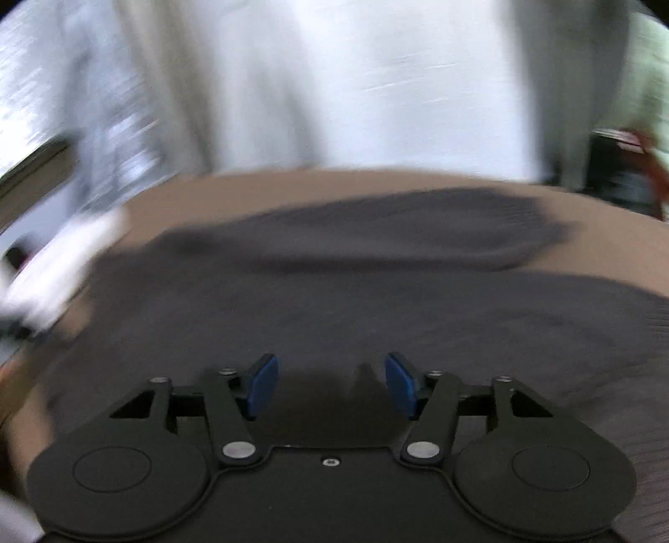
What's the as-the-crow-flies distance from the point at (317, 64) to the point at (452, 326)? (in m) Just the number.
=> 0.675
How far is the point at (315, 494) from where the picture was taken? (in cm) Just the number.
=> 4.5
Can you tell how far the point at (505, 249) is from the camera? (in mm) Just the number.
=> 260
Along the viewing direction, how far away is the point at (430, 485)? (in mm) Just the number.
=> 46
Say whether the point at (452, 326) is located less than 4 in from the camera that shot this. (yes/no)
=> no
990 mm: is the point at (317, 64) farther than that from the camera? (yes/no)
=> no
